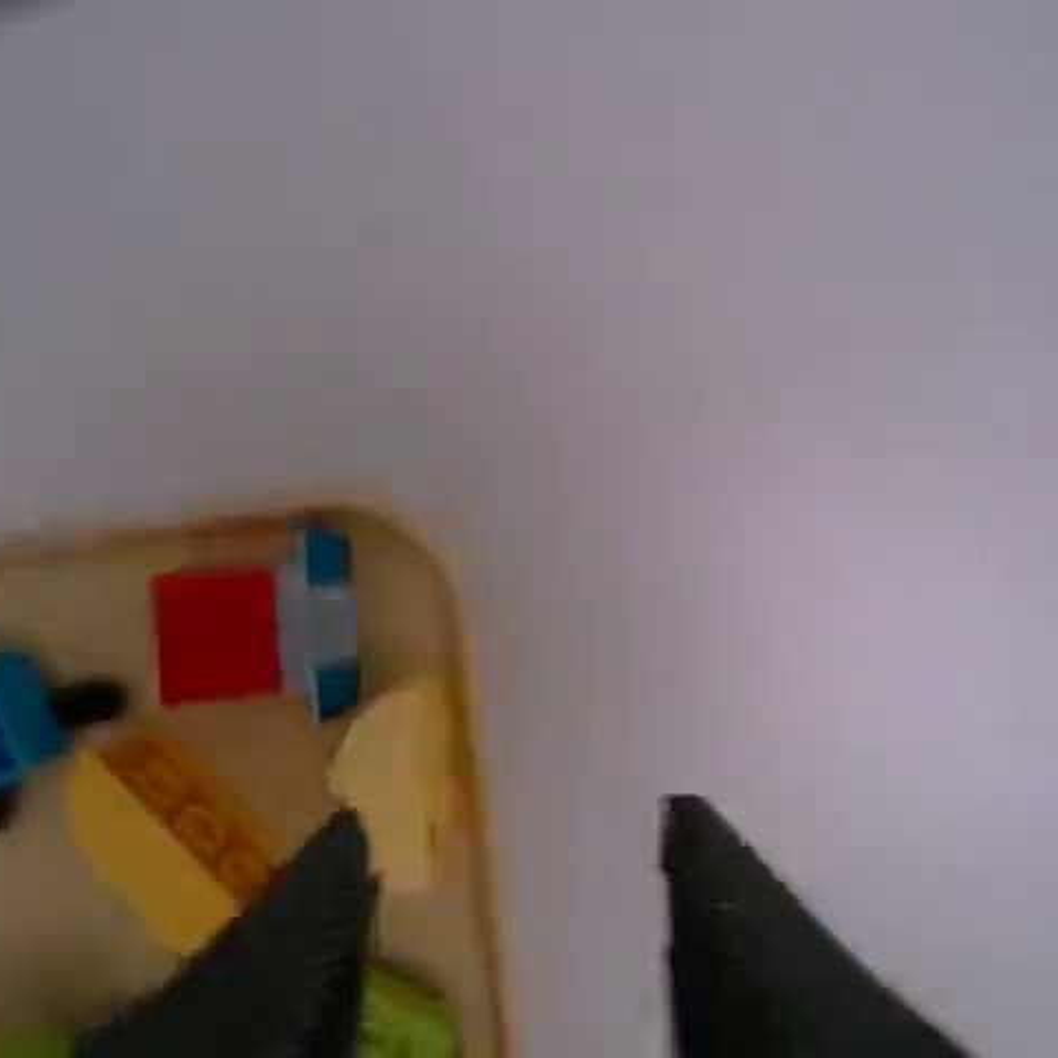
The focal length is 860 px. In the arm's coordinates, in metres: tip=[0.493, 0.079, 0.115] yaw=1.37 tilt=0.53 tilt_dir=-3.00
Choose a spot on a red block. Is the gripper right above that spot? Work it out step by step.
Red block: pixel (217, 616)
Where the gripper would land: (619, 685)
Error right in the picture: about -0.096 m
Error up in the picture: about 0.019 m
Picture right, in the arm's axes = (cos(yaw), sin(yaw)) = (cos(1.37), sin(1.37)) = (0.199, 0.980)
Picture up, in the arm's axes = (-sin(yaw), cos(yaw)) = (-0.980, 0.199)
Move = error right * picture right + error up * picture up = -0.096 * (0.199, 0.980) + 0.019 * (-0.980, 0.199) = (-0.038, -0.090) m
New position = tip + move = (0.493, 0.079) + (-0.038, -0.090) = (0.455, -0.011) m
Length of the move = sqrt((-0.038)^2 + (-0.090)^2) = 0.098 m
Lined up (within 0.02 m)? 0.098 >= 0.02, so no
